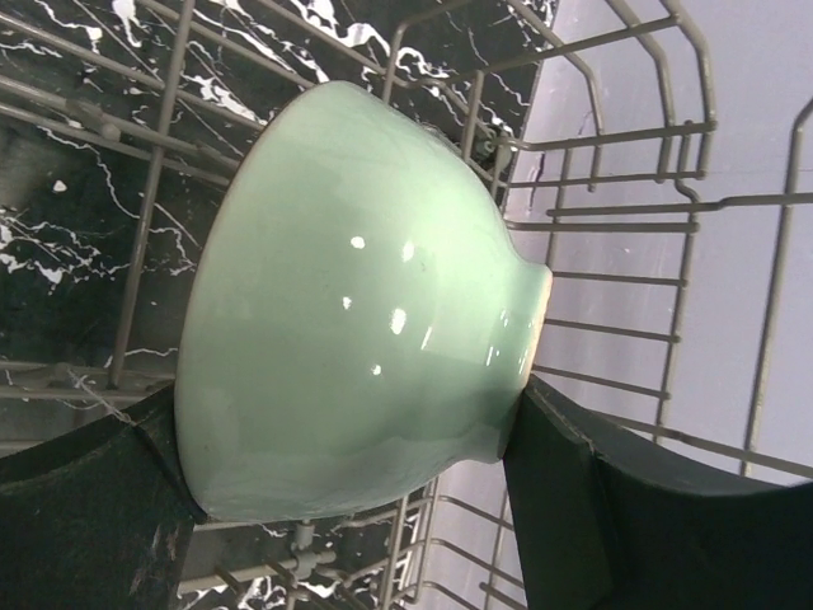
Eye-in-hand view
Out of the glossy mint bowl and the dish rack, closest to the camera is the glossy mint bowl.
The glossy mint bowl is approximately 7 centimetres in width.
